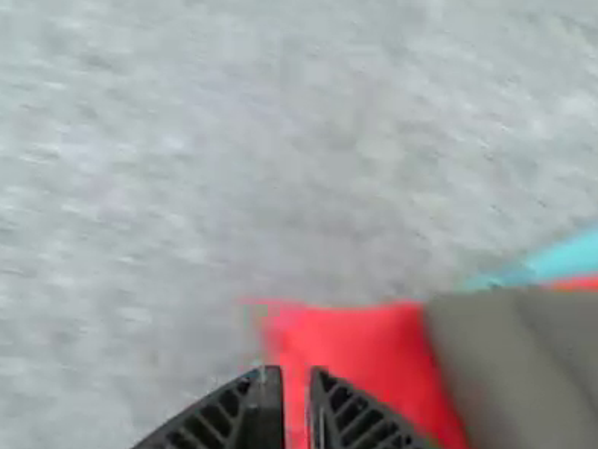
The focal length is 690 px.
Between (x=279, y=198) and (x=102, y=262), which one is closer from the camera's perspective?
(x=102, y=262)

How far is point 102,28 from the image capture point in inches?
9.57

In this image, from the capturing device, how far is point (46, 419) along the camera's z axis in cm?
18.3

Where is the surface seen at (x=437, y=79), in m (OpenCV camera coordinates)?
(0.055, -0.057, 0.279)

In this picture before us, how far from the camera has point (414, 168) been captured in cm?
25.6

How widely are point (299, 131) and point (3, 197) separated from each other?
99mm

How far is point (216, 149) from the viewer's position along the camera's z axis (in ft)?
0.769

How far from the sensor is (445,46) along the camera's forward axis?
28.8 centimetres

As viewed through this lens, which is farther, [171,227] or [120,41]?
[120,41]

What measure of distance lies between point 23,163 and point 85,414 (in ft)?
0.259

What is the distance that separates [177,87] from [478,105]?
119 mm

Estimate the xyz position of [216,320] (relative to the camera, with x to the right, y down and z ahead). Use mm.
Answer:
(-25, 29, 208)

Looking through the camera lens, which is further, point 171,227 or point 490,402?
point 171,227

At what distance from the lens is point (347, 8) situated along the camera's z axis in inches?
11.07

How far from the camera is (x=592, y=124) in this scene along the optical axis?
0.293m

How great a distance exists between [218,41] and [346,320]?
0.126m

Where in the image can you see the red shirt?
[359, 358]

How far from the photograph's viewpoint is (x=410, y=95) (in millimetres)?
271
